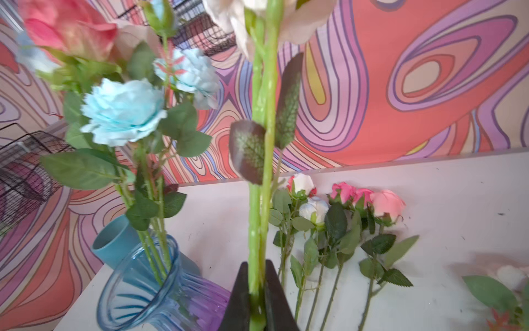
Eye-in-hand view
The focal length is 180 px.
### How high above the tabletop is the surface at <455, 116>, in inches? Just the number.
3.1

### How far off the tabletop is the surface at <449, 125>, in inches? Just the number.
2.4

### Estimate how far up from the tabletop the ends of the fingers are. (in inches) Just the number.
11.4

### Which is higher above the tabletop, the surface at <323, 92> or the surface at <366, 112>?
surface at <323, 92>

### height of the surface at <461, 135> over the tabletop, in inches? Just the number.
1.3

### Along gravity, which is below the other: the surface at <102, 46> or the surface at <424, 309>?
surface at <424, 309>

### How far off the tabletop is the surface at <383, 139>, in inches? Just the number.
2.0

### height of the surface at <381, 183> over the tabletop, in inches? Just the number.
0.0

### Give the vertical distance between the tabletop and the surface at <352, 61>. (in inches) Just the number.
9.7

